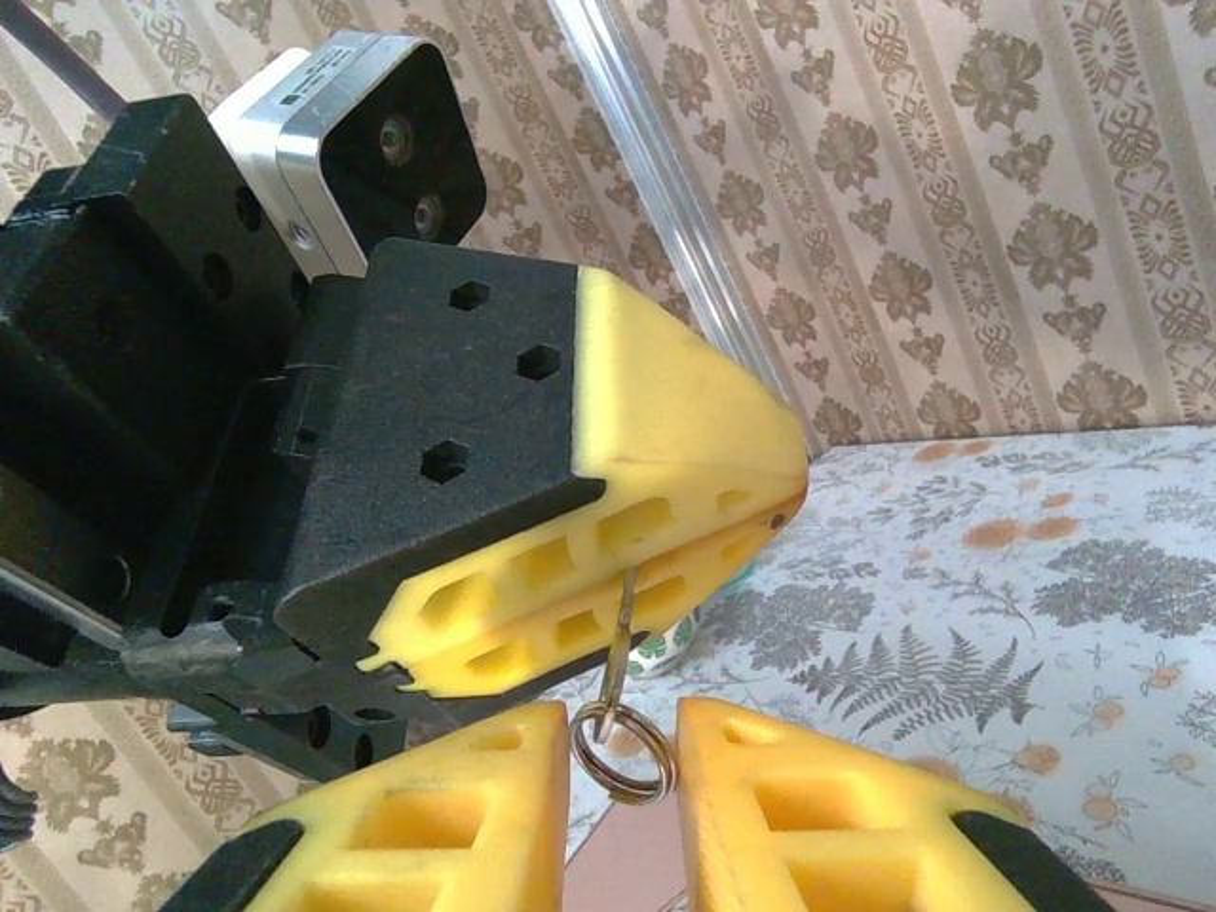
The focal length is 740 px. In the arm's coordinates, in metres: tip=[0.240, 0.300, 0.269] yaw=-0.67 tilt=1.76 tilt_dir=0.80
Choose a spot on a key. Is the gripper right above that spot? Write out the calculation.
Key: at (626, 612)
Where the gripper would land: (622, 738)
Error right in the image: about 0.006 m
Error up in the image: about 0.012 m
Image right, in the arm's axes = (cos(yaw), sin(yaw)) = (cos(-0.67), sin(-0.67)) = (0.784, -0.621)
Image up, in the arm's axes = (-sin(yaw), cos(yaw)) = (0.621, 0.784)
Move = error right * image right + error up * image up = 0.006 * (0.784, -0.621) + 0.012 * (0.621, 0.784) = (0.012, 0.006) m
Goal = tip + move = (0.240, 0.300) + (0.012, 0.006) = (0.252, 0.306) m
Length of the move = sqrt(0.012^2 + 0.006^2) = 0.013 m
Lined up (within 0.02 m)? 0.013 < 0.02, so yes
